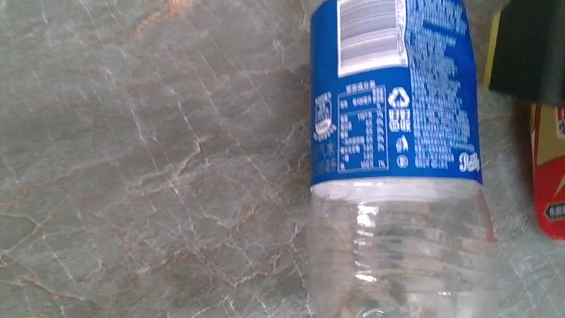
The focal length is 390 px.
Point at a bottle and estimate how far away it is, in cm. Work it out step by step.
Position in the image: (375, 176)
Opposite edges: (312, 160), (479, 156)
Size in pixels = √((479 − 312)² + (160 − 156)²) = 167 px
Physical size ≈ 5.8 cm
Depth = focal length × physical size ÷ size in pixels = 390 × 5.8 ÷ 167 = 13.5 cm
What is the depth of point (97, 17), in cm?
18.4
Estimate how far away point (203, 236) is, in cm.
17.2
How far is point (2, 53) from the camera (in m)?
0.175
